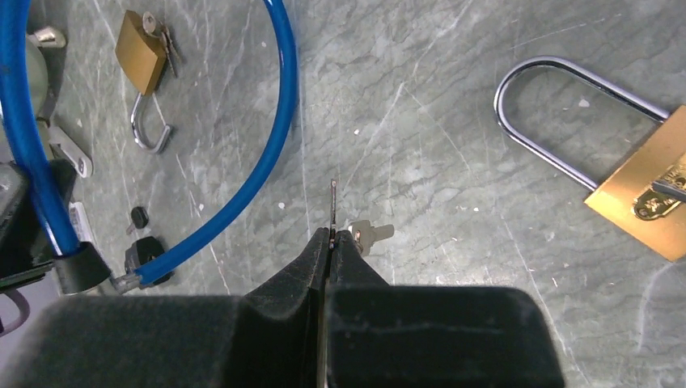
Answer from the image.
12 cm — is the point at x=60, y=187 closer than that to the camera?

no

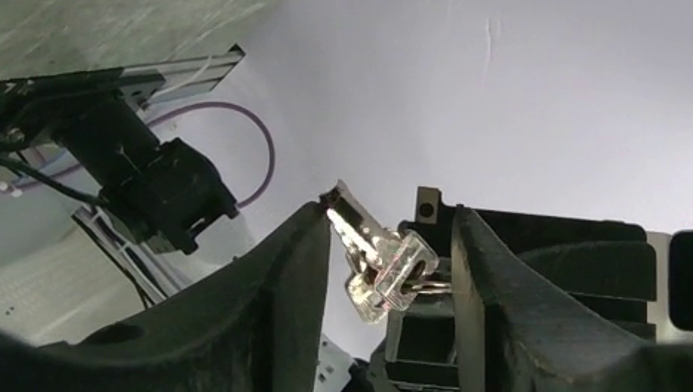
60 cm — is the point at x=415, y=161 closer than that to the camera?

no

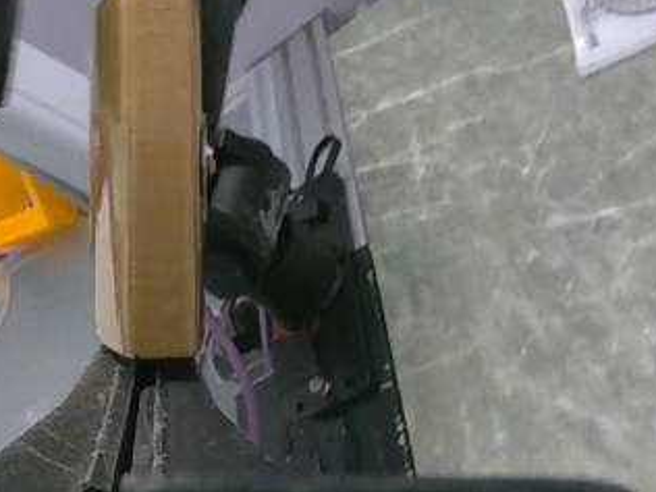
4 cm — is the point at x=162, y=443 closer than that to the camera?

no

